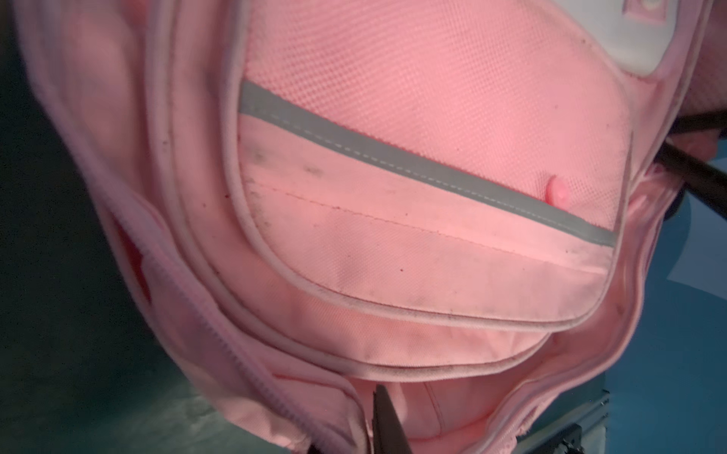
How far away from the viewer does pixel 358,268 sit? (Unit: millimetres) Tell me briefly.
Pixel 358,268 sits 94 millimetres from the camera.
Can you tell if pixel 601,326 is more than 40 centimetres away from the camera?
no
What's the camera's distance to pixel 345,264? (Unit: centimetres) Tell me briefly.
Measured from the camera, pixel 345,264 is 9.3 centimetres away.
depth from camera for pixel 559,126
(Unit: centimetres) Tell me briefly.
Seen from the camera, pixel 559,126 lies at a depth of 12.6 centimetres.
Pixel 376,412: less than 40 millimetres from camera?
no
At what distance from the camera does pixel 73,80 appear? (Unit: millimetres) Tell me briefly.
From where the picture was taken, pixel 73,80 is about 65 millimetres away.
